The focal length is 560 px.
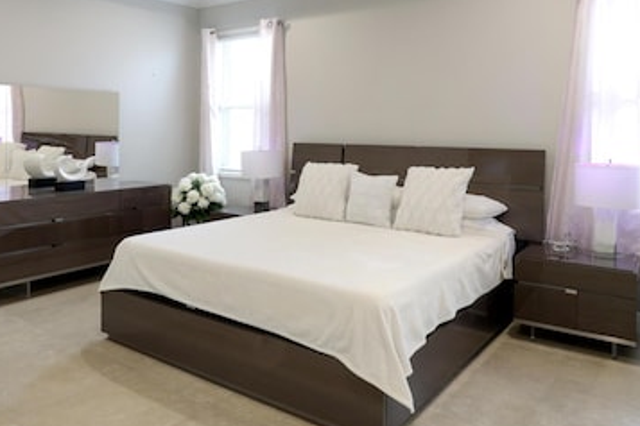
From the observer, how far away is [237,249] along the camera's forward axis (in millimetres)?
3253

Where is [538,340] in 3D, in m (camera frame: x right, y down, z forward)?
(1.40, 0.80, 3.67)

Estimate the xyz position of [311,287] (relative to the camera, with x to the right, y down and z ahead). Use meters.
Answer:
(-0.04, 0.33, 2.62)

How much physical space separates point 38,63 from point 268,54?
2.05 metres

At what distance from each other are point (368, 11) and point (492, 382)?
3172 millimetres

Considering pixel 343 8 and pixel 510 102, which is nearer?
pixel 510 102

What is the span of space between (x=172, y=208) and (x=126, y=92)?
126 cm

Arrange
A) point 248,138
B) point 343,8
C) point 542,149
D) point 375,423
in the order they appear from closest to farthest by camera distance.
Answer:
1. point 375,423
2. point 542,149
3. point 343,8
4. point 248,138

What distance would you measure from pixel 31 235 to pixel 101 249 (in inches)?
25.0

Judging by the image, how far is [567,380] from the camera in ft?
10.2

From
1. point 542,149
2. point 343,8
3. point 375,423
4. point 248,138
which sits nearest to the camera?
point 375,423

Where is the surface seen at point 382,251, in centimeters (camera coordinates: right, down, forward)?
(37, 21, 328)

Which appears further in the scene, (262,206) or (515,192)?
(262,206)

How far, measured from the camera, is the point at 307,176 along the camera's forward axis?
4555 mm

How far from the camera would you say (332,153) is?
494cm

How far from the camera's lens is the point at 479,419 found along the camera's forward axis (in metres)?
2.71

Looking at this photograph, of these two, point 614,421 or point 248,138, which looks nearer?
point 614,421

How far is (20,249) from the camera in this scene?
4.33m

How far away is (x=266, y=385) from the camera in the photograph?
281 centimetres

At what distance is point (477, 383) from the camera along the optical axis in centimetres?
307

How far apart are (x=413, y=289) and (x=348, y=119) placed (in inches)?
104

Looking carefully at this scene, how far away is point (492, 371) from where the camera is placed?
3230mm

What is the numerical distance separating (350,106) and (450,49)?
1.06m
